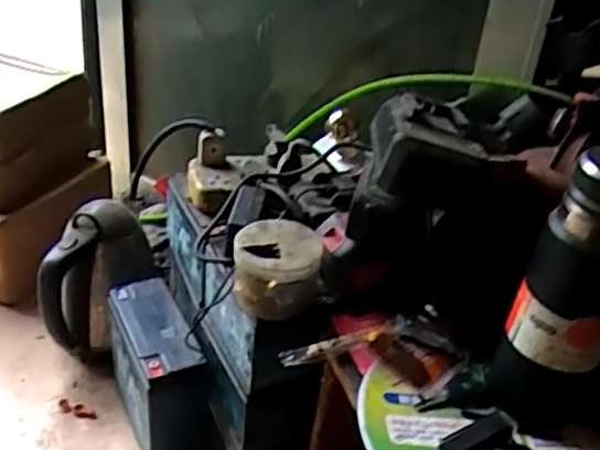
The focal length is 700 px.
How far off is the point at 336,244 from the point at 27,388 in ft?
1.73

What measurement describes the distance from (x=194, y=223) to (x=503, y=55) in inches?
16.34

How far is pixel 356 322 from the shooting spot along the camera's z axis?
673 mm

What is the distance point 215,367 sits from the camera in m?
0.79

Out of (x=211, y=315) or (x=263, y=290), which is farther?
(x=211, y=315)

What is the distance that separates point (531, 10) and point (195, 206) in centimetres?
44.1

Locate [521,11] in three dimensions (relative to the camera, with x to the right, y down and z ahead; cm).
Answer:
(25.0, -24.2, 80.3)

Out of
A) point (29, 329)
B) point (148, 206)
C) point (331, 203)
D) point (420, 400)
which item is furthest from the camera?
point (148, 206)

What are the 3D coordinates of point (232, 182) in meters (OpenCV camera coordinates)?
(-0.081, -0.050, 0.826)

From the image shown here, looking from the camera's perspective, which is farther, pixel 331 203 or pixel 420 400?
pixel 331 203

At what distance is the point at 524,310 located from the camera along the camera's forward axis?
22.52 inches

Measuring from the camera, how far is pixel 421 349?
0.65 m

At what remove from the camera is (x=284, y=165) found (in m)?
0.83

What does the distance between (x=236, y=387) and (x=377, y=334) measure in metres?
0.18

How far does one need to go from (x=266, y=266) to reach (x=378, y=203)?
0.12 meters

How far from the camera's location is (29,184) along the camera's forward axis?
112.1cm

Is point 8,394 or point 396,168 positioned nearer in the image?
point 396,168

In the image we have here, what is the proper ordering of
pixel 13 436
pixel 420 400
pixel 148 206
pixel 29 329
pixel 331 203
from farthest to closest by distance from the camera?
pixel 148 206
pixel 29 329
pixel 13 436
pixel 331 203
pixel 420 400

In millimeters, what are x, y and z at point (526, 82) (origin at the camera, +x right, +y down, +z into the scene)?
(259, -164, 812)

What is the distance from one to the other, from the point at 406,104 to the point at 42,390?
2.102ft

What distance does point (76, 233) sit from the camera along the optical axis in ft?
3.00

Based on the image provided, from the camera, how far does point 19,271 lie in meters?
1.04

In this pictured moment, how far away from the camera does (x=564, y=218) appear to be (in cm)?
53.8
